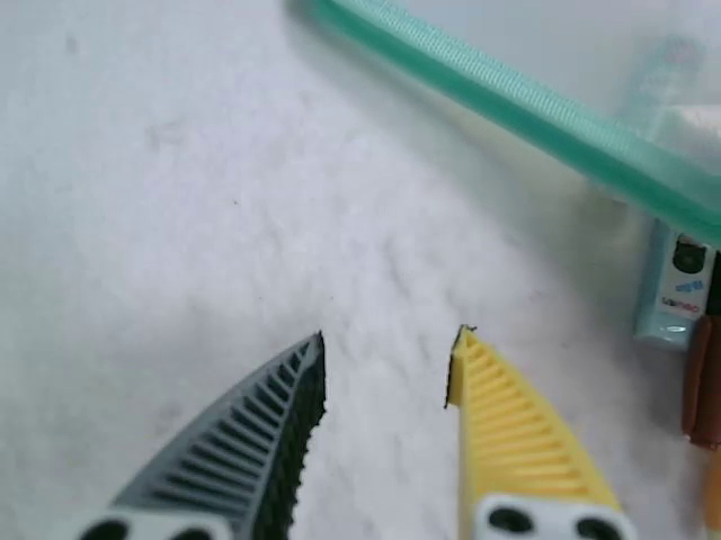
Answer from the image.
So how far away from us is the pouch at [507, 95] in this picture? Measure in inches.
6.9 inches

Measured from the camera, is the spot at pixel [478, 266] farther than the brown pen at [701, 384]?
Yes

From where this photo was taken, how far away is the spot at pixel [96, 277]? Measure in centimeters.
19.2 centimeters

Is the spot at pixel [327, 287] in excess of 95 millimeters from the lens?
Yes

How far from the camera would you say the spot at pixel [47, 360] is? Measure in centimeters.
18.5 centimeters

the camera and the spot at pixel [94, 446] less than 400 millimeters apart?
Yes

